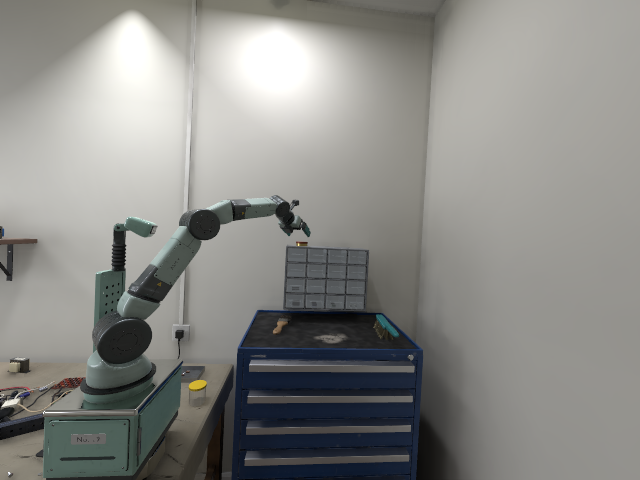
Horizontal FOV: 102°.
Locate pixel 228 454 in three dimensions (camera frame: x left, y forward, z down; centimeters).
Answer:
(48.5, 137.0, 113.7)

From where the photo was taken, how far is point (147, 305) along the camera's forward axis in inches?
27.65

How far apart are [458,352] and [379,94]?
131.9cm

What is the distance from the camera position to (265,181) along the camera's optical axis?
4.443 ft

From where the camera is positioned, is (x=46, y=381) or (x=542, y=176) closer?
(x=542, y=176)

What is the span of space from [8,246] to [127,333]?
1190 mm

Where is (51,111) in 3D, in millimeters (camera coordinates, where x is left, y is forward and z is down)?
(1304, 1256, -624)

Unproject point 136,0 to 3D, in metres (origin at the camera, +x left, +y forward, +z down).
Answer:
(0.907, 1.278, -1.184)

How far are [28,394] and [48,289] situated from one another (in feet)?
1.649

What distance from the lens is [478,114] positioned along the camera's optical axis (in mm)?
1024

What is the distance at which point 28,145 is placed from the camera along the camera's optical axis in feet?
4.102

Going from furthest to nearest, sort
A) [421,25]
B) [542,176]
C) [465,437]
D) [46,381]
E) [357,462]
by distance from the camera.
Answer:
[421,25] → [46,381] → [465,437] → [357,462] → [542,176]

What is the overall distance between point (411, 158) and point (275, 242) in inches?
34.33

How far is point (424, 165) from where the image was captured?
142.9 cm

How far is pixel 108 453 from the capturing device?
61.2cm

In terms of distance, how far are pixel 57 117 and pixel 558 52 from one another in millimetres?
2012

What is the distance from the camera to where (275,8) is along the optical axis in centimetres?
133.8

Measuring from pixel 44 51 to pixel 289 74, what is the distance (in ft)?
3.854

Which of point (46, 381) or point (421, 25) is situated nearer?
point (46, 381)

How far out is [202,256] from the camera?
1335 mm

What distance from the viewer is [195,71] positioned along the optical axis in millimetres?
1310

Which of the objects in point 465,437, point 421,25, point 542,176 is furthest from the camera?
point 421,25

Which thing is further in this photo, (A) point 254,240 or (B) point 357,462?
(A) point 254,240
